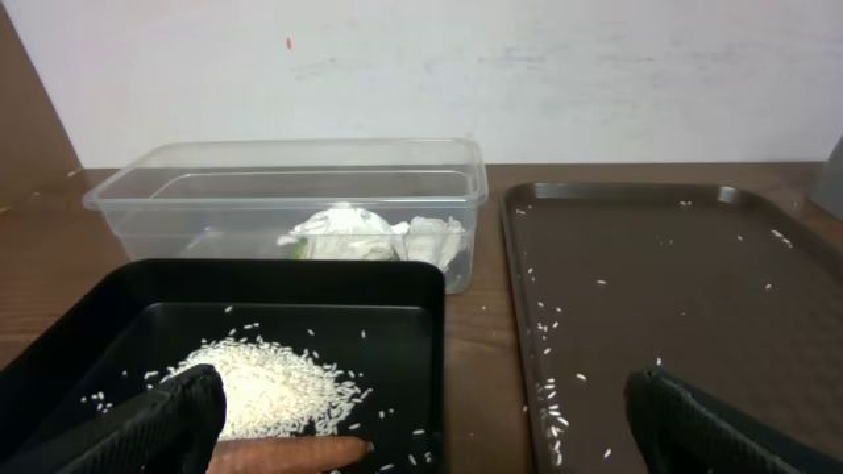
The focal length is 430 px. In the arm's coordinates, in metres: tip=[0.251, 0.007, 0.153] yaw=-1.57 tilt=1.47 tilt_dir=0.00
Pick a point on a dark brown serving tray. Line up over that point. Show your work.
Dark brown serving tray: pixel (715, 303)
Spot straight below the gripper: below the picture
Offset right in the picture: about 0.238 m
Offset up in the picture: about 0.208 m
Picture right, in the arm's axes = (cos(yaw), sin(yaw)) = (cos(-1.57), sin(-1.57)) = (0.001, -1.000)
Picture up, in the arm's axes = (-sin(yaw), cos(yaw)) = (1.000, 0.001)
Move = offset right * picture right + offset up * picture up = 0.238 * (0.001, -1.000) + 0.208 * (1.000, 0.001) = (0.208, -0.238) m
Target = tip + move = (0.251, 0.007) + (0.208, -0.238) = (0.459, -0.231) m
Length of the move = sqrt(0.208^2 + (-0.238)^2) = 0.316 m
Already lined up (within 0.02 m)? 0.316 >= 0.02, so no
